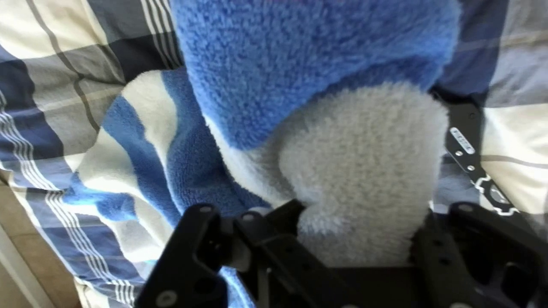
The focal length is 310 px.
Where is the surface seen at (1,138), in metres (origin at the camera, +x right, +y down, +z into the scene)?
(-0.424, -0.027, 0.486)

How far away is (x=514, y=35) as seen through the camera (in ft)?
1.06

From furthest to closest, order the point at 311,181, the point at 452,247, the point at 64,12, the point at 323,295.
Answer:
1. the point at 64,12
2. the point at 311,181
3. the point at 452,247
4. the point at 323,295

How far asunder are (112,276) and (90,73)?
0.41 m

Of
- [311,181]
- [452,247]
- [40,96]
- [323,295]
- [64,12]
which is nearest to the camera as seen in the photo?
[323,295]

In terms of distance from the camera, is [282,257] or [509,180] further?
[509,180]

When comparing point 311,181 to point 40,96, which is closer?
point 311,181

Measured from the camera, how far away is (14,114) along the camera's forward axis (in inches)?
18.03

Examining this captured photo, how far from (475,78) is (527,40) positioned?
55 millimetres

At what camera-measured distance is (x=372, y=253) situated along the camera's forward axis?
0.11 metres

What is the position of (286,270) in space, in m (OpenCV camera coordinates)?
(0.003, 0.031, 0.084)

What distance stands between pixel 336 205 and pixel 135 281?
2.084ft

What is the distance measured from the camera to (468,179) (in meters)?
0.42

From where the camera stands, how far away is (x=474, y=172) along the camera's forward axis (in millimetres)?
408

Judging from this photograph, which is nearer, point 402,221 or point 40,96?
point 402,221

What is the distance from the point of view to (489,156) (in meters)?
0.40

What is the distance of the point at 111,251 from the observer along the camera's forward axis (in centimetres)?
58.7

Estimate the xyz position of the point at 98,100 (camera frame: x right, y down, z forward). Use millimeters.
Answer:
(-240, -75, 425)

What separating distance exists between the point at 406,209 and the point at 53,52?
467 mm

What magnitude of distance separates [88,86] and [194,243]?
1.324ft

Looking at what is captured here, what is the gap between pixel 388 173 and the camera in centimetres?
10.7

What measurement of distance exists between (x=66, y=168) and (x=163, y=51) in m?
0.26

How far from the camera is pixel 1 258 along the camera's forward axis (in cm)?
160.4
